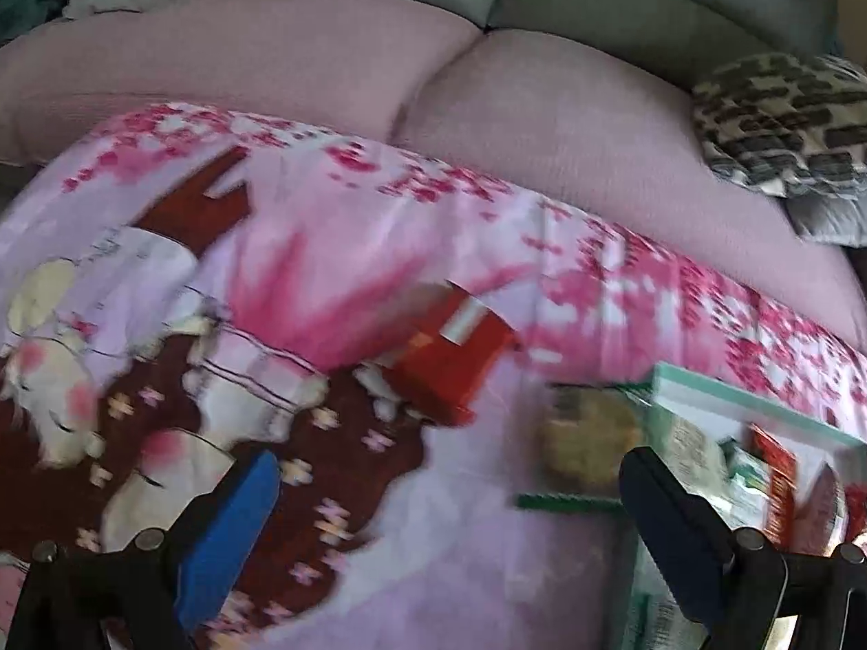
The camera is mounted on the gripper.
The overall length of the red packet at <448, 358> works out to 0.066 m.
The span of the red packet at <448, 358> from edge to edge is 0.045 m.
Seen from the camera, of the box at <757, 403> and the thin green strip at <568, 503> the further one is the box.
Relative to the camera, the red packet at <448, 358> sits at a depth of 0.213 m.
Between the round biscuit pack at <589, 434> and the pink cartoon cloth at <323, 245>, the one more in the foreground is the round biscuit pack.
